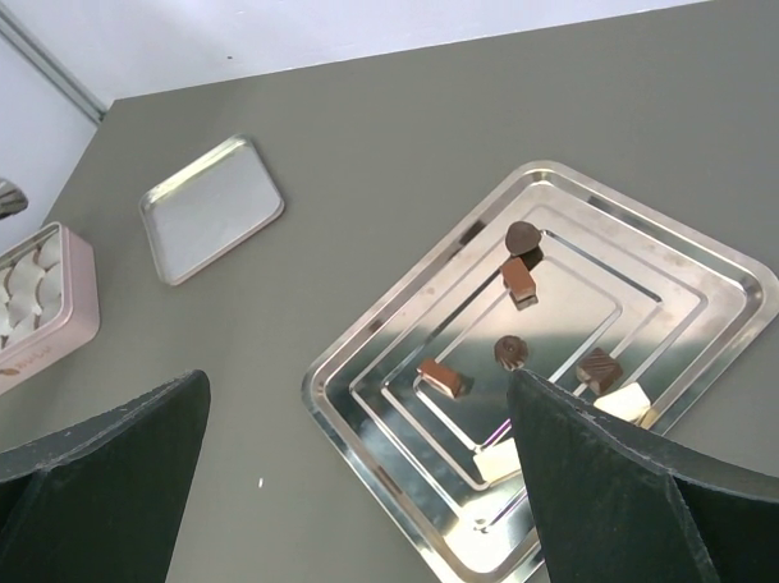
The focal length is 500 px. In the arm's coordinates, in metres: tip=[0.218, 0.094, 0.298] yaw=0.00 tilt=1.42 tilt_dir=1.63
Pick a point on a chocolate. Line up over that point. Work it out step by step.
Chocolate: pixel (598, 370)
Going straight down, the gripper lands at: (489, 519)
Error right in the picture ~ 0.099 m
Error up in the picture ~ 0.104 m
Picture right, in the arm's axes = (cos(yaw), sin(yaw)) = (cos(0.00), sin(0.00)) = (1.000, 0.000)
Picture up, in the arm's axes = (-sin(yaw), cos(yaw)) = (0.000, 1.000)
Move = error right * picture right + error up * picture up = 0.099 * (1.000, 0.000) + 0.104 * (0.000, 1.000) = (0.099, 0.104) m
Goal = tip + move = (0.218, 0.094) + (0.099, 0.104) = (0.317, 0.198) m
Distance to move = sqrt(0.099**2 + 0.104**2) = 0.144 m
Lined up to begin with (within 0.02 m)? 0.144 >= 0.02, so no
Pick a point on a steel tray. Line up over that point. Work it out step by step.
Steel tray: pixel (632, 284)
Going straight down, the gripper lands at: (489, 519)
Error right in the picture ~ 0.144 m
Error up in the picture ~ 0.181 m
Picture right, in the arm's axes = (cos(yaw), sin(yaw)) = (cos(0.00), sin(0.00)) = (1.000, 0.000)
Picture up, in the arm's axes = (-sin(yaw), cos(yaw)) = (0.000, 1.000)
Move = error right * picture right + error up * picture up = 0.144 * (1.000, 0.000) + 0.181 * (0.000, 1.000) = (0.144, 0.181) m
Goal = tip + move = (0.218, 0.094) + (0.144, 0.181) = (0.362, 0.275) m
Distance to move = sqrt(0.144**2 + 0.181**2) = 0.231 m
Lined up to begin with (within 0.02 m)? 0.231 >= 0.02, so no
